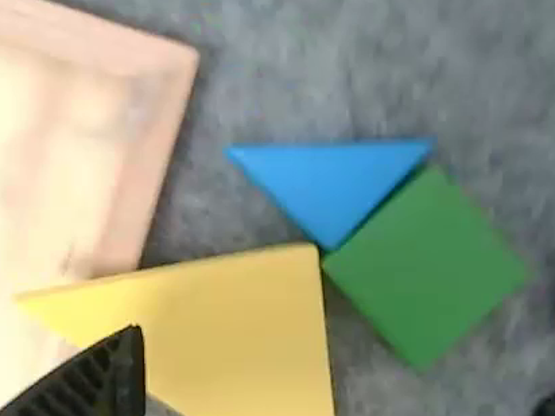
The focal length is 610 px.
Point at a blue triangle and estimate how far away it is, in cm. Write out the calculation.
Location: (334, 175)
Edges: (329, 144), (332, 249)
Size in pixels = √((332 - 329)² + (249 - 144)²) = 105 px
True size ≈ 2.4 cm
Distance = focal length × true size / size in pixels = 610 × 2.4 / 105 = 13.9 cm
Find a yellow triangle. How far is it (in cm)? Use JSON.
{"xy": [247, 346], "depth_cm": 14.3}
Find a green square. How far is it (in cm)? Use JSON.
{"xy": [422, 265], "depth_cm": 14.3}
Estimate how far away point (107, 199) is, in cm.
14.8
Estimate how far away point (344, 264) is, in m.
0.14
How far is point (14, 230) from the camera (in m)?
0.15
